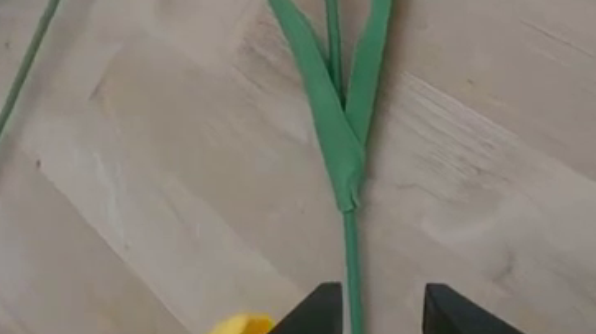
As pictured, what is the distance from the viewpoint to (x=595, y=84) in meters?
0.177

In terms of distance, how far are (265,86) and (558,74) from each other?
11.9 cm

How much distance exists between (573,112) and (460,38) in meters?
0.051

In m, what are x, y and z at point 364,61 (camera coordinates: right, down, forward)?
(0.026, -0.040, 0.206)

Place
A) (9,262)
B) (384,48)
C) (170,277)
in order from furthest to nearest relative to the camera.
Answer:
1. (9,262)
2. (170,277)
3. (384,48)

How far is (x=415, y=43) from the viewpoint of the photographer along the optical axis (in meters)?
0.211

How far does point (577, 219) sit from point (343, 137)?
8.7 cm

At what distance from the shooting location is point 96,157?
0.277 meters

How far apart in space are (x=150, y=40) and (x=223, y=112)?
0.064 meters

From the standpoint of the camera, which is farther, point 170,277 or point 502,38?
point 170,277

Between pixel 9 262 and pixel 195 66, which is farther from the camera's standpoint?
pixel 9 262

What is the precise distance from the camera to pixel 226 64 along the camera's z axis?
25.2 cm

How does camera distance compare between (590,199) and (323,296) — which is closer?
(323,296)

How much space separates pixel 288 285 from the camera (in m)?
0.211

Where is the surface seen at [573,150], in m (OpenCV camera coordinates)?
(0.094, -0.006, 0.174)

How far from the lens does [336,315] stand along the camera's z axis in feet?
0.288

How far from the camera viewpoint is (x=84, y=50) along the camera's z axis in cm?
29.9

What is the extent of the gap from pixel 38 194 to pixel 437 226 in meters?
0.213

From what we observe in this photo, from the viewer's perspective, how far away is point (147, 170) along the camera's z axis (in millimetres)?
260

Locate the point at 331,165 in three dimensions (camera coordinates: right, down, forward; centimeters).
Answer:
(1.3, 0.0, 20.4)

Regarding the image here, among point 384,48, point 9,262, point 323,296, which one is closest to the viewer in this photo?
point 323,296

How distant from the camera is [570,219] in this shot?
17.0 centimetres
